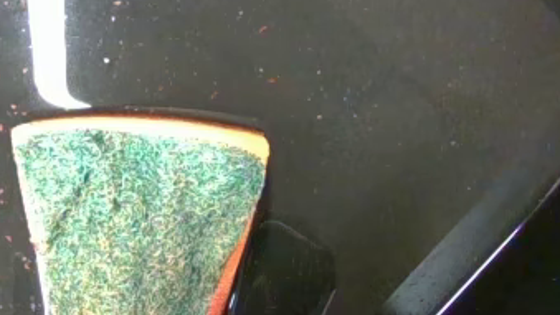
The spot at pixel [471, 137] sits 0.152 meters from the camera.
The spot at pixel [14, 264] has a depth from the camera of 0.128 meters.
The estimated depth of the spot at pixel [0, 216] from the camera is 0.128 meters.
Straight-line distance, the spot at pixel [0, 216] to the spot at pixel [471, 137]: 0.125 meters.
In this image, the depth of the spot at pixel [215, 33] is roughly 0.138 meters.
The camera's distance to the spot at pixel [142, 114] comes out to 0.134 meters.
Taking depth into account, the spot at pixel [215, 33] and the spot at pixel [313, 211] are 0.052 meters apart.
